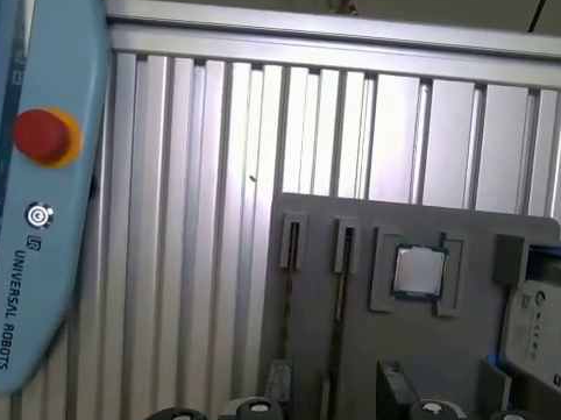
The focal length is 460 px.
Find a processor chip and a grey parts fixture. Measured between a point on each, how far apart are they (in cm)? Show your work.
Processor chip: pixel (419, 270), depth ≈ 31.4 cm
Grey parts fixture: pixel (477, 225), depth ≈ 32.4 cm
Gap in the image plane ≈ 5.4 cm
Depth gap = 32.4 - 31.4 = 1.0 cm
Straight-line distance = sqrt(gap in the image plane^2 + depth gap^2) = sqrt(5.4^2 + 1.0^2) = 5.5 cm
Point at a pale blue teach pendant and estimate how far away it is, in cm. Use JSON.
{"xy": [0, 162], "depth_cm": 28.6}
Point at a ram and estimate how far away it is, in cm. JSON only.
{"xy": [338, 326], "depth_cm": 32.4}
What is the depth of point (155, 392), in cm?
33.4
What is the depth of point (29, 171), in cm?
28.5
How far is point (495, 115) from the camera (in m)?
0.326
